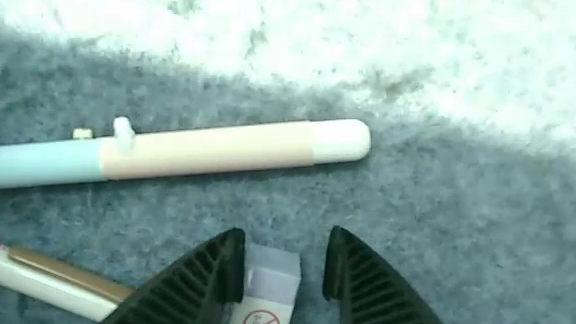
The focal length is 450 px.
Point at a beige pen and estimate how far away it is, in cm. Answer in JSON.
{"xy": [76, 290], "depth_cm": 12.9}
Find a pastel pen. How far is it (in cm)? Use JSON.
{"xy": [127, 155], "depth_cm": 12.0}
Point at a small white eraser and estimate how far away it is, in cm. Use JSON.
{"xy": [260, 320], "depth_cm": 12.2}
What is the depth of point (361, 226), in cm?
13.0
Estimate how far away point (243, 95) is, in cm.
12.5
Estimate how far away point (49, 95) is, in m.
0.13
